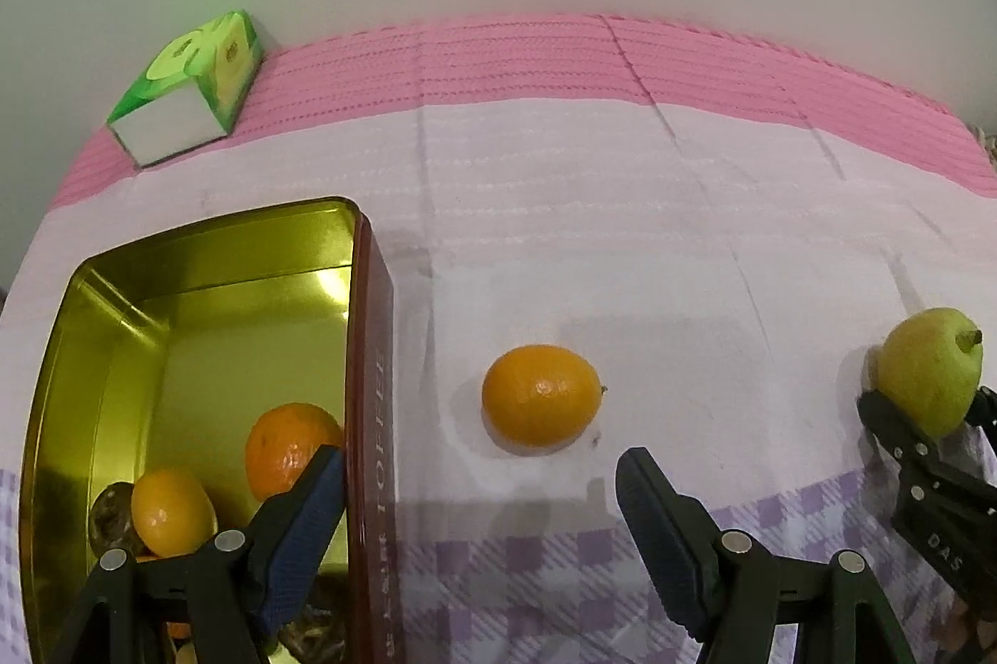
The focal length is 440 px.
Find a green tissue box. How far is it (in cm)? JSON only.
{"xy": [190, 87], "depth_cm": 21.5}
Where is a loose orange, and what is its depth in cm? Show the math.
Position in the image: (542, 395)
Endpoints: (481, 397), (602, 397)
Apparent size = 602 - 481 = 121 px
Physical size ≈ 4.0 cm
Distance from the camera = focal length * physical size / apparent size = 440 * 4.0 / 121 = 14.5 cm
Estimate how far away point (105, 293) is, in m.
0.173
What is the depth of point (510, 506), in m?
0.147
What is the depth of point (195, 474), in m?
0.155
